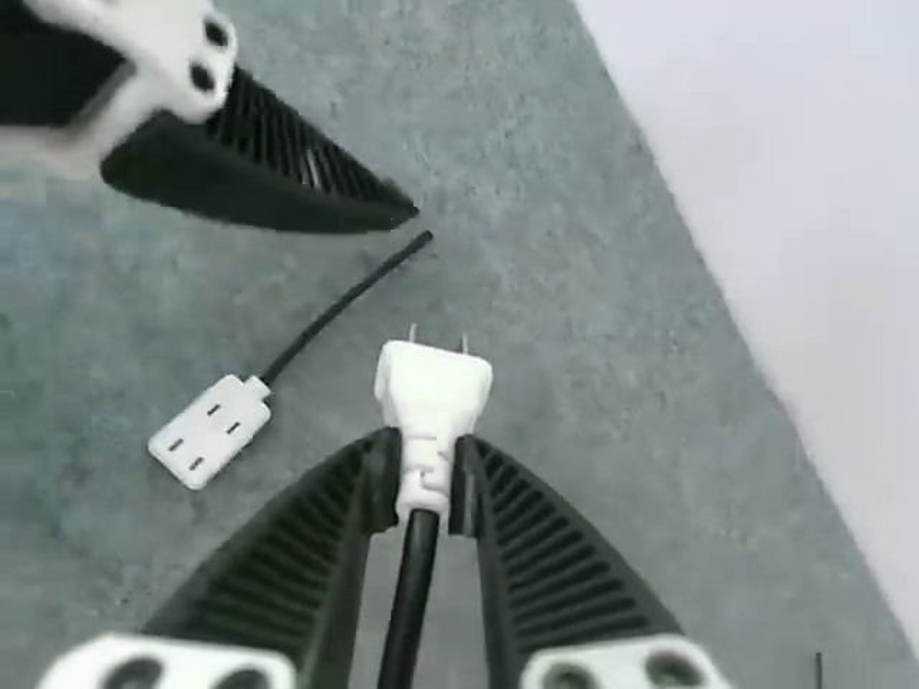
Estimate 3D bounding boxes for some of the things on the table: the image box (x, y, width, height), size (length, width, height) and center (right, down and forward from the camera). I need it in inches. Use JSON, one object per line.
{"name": "white power socket", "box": [148, 375, 123, 116], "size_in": [2.2, 1.2, 0.7], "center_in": [-4.6, 1.5, 12.3]}

